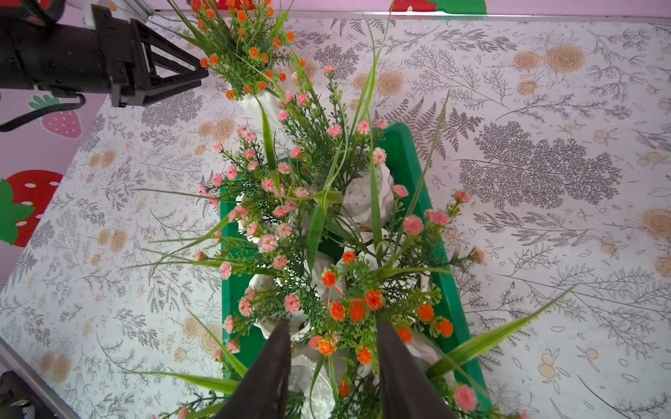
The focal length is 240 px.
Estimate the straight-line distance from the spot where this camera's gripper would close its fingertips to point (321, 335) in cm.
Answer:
5.7

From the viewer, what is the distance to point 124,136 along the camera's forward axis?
0.49 m

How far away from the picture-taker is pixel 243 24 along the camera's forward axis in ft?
0.80

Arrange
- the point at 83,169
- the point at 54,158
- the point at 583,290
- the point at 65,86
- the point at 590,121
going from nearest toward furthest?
the point at 65,86 → the point at 583,290 → the point at 590,121 → the point at 83,169 → the point at 54,158

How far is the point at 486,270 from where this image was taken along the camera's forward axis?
263 millimetres

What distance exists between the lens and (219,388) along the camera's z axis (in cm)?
17.4

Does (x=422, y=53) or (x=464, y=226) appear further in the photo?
(x=422, y=53)

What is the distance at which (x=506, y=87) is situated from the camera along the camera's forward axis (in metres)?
0.31

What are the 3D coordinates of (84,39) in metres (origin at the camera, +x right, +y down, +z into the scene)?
(-0.222, -0.139, 0.210)

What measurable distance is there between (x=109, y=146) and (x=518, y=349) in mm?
755

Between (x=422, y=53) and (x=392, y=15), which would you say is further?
(x=392, y=15)

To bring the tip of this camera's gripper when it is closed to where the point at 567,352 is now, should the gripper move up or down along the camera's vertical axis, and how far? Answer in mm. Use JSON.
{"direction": "down", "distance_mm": 82}

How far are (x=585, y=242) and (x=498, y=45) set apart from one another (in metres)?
0.26

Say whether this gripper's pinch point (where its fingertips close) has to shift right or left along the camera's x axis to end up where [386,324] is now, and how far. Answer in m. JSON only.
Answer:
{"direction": "right", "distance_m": 0.021}

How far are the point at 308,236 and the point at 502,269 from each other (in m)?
0.23

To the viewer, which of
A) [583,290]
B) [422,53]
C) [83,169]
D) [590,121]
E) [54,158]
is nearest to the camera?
[583,290]

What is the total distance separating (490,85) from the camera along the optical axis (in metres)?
0.32

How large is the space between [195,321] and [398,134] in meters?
0.37

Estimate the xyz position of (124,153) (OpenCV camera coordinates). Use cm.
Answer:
(-42.2, -9.9, 47.9)

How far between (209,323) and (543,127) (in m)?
0.50

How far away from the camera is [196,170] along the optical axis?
1.367ft

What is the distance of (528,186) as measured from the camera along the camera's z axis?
27.3 centimetres

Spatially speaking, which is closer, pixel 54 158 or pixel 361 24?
pixel 361 24

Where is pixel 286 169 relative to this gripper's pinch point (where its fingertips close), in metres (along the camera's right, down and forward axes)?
(-0.038, -0.078, 0.100)

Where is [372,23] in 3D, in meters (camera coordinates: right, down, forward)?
(0.070, -0.287, 0.396)

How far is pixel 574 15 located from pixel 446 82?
181mm

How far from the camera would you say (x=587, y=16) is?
31.0cm
